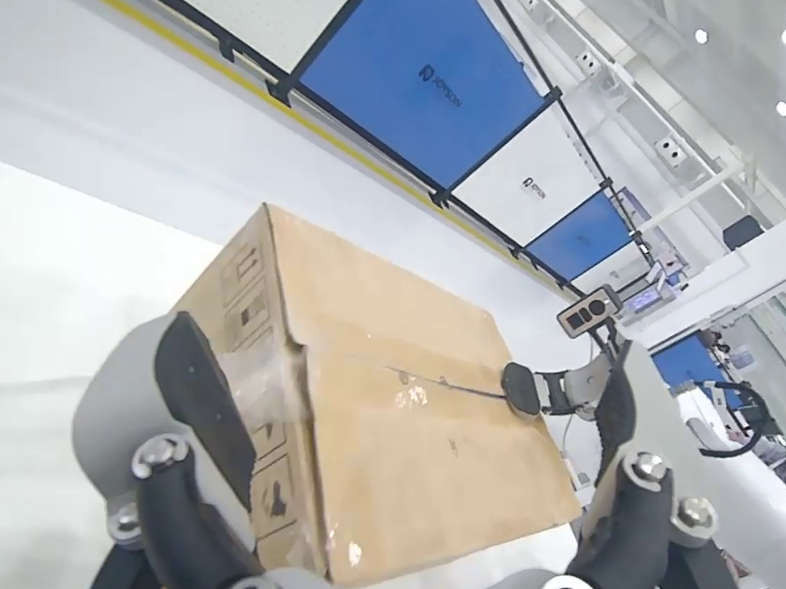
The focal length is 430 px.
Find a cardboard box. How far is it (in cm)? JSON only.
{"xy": [396, 461], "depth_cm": 26.0}
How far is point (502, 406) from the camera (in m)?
0.41
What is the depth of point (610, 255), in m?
5.24
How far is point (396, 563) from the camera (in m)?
0.22
